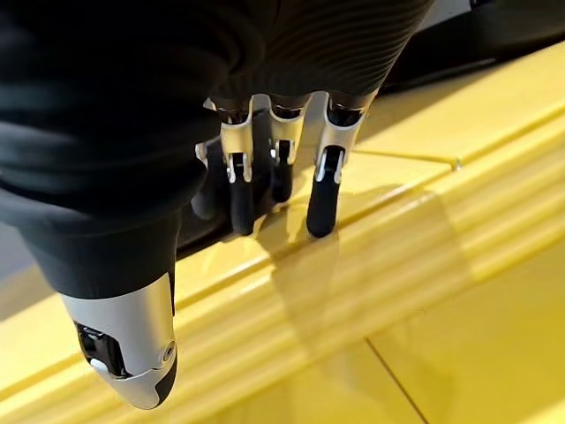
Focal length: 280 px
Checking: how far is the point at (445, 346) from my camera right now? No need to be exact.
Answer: Roughly 12 centimeters
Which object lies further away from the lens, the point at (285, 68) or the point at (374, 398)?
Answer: The point at (374, 398)
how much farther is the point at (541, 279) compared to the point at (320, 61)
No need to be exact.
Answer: Roughly 5 centimeters
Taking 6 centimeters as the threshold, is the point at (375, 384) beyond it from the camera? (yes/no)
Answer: Yes
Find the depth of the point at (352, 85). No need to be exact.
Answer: Roughly 9 centimeters
